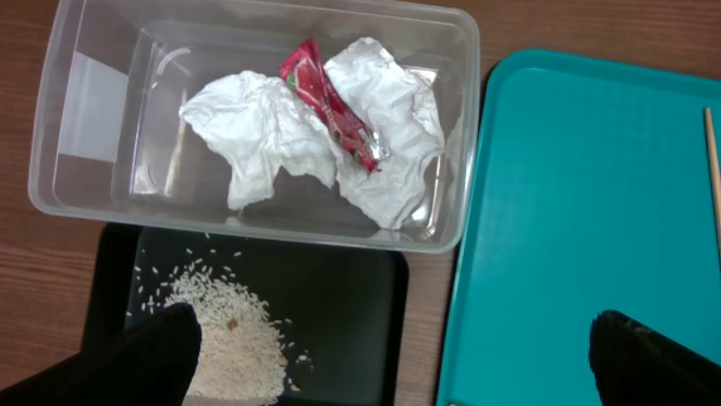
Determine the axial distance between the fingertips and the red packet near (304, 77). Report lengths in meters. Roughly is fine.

0.30

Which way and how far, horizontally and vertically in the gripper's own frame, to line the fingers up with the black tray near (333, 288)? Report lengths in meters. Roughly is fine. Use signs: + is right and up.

-0.06, -0.19

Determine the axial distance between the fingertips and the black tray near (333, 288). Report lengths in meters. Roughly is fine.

0.24

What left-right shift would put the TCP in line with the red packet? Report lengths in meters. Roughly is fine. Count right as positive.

-0.08

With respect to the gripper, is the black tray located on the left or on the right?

left

